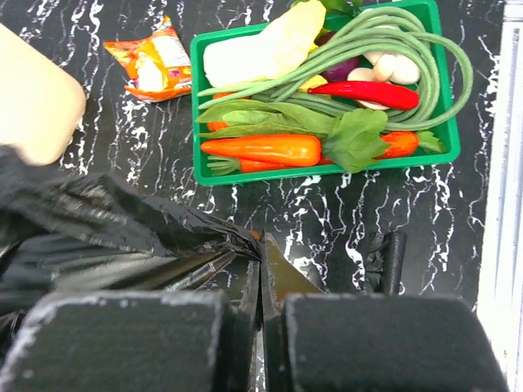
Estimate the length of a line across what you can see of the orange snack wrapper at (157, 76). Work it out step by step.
Physical size ≈ 11.1 cm
Edges: (141, 40), (167, 99)
Size in pixels = √((167 − 141)² + (99 − 40)²) = 64 px
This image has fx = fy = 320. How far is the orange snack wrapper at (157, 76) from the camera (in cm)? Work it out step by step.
Distance = focal length × physical size ÷ size in pixels = 320 × 11.1 ÷ 64 = 55.5 cm
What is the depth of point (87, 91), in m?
0.604
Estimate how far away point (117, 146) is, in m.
0.578
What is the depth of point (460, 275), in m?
0.459
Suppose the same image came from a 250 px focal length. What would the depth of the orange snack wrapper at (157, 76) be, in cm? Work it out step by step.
Distance = focal length × physical size ÷ size in pixels = 250 × 11.1 ÷ 64 = 43.4 cm
